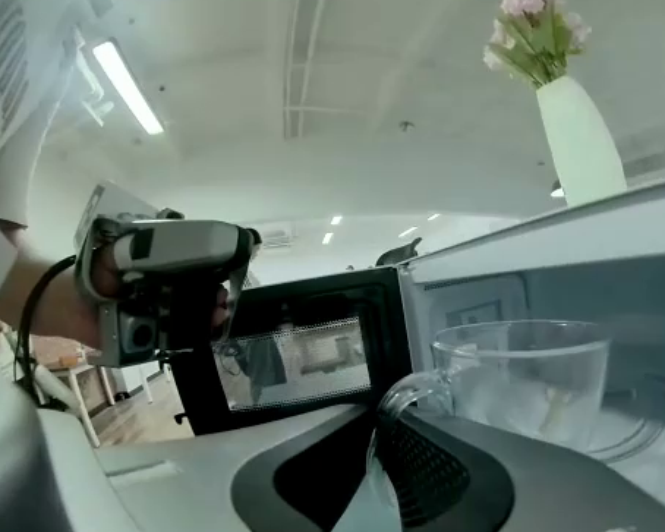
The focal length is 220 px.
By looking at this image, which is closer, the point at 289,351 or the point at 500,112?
the point at 289,351

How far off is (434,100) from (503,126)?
142.9cm

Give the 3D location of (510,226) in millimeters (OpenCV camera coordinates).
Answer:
(137, -36, 140)

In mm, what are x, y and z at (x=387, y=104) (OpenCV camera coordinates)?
(666, -2304, 2781)

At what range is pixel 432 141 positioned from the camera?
3375 mm

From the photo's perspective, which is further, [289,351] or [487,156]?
[487,156]

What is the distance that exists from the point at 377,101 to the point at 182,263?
11.558 ft

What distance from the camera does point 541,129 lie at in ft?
8.47

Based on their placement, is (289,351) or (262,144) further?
(262,144)

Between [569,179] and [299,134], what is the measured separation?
3646mm

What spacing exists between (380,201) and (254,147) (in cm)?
203.0

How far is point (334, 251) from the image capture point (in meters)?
6.67

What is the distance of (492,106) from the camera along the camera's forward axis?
2.46m

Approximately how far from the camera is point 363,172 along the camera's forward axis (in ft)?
10.90

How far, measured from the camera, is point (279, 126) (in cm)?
300.7

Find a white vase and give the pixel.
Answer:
(579, 135)

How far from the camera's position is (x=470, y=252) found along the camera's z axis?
186mm

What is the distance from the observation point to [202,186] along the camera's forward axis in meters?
3.04
